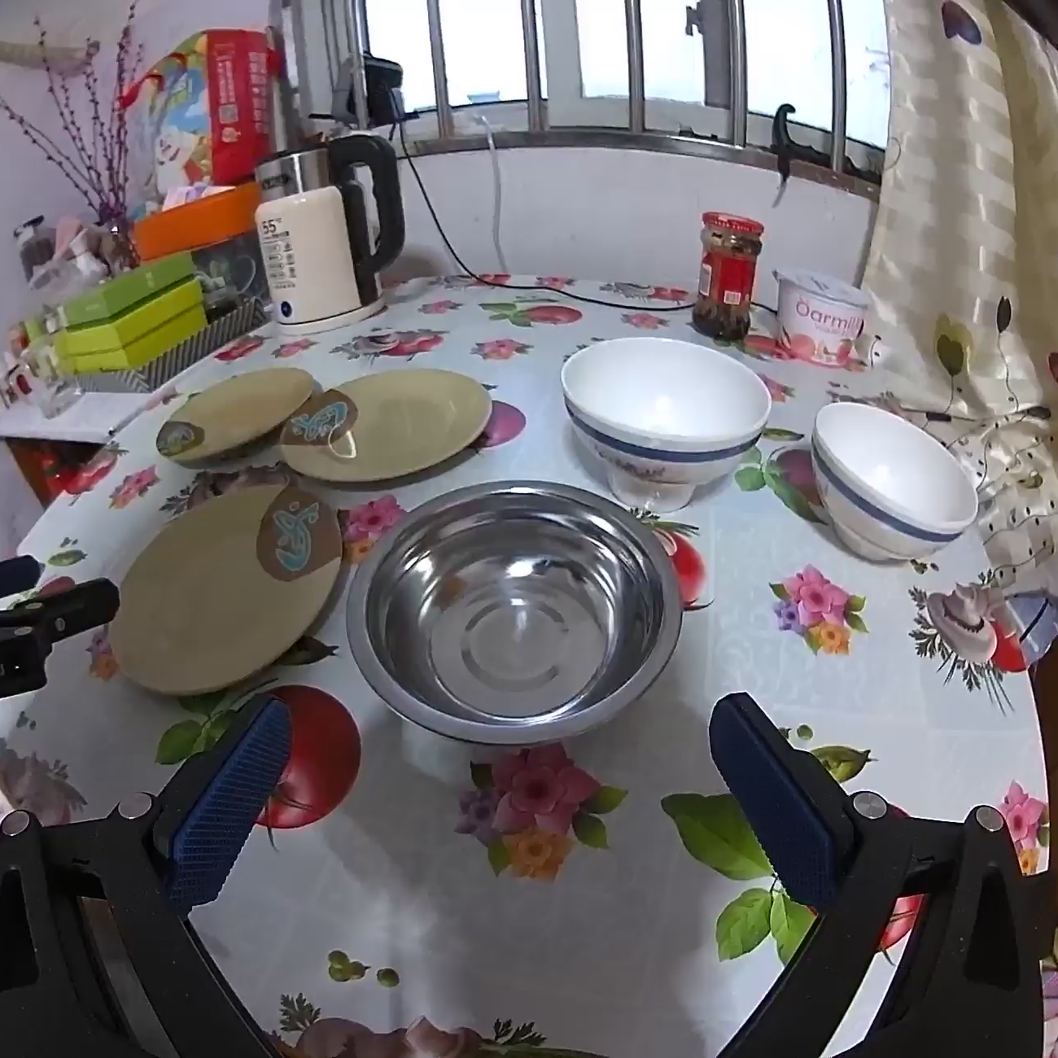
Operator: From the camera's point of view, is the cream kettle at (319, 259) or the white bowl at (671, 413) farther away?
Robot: the cream kettle
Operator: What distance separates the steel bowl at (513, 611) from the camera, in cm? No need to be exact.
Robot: 23 cm
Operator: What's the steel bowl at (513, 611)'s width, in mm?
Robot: 127 mm
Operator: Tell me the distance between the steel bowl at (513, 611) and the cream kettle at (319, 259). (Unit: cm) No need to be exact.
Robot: 49 cm
